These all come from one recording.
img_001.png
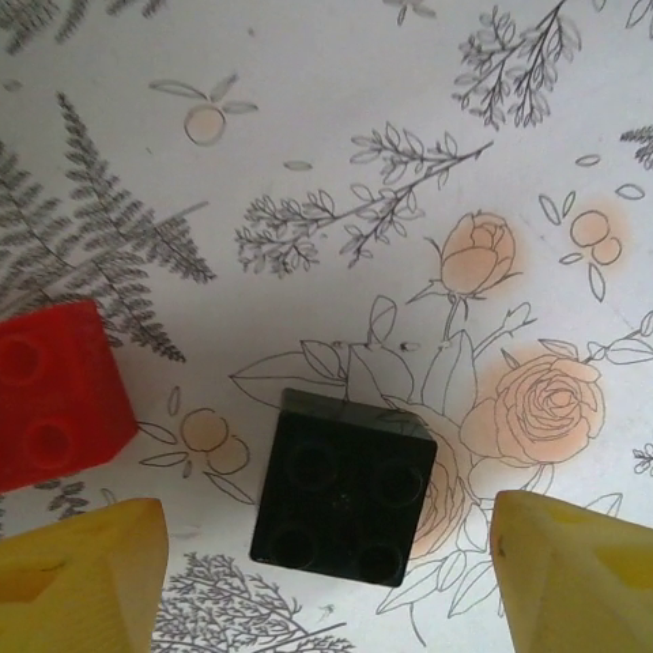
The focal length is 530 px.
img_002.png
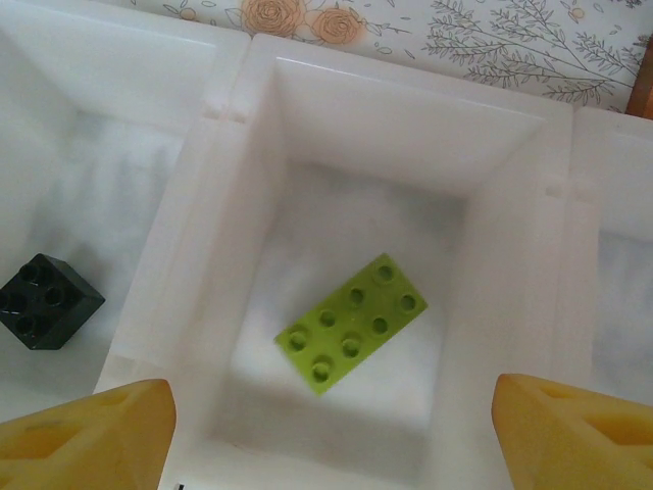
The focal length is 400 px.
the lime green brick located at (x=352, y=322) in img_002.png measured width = 3.1 cm
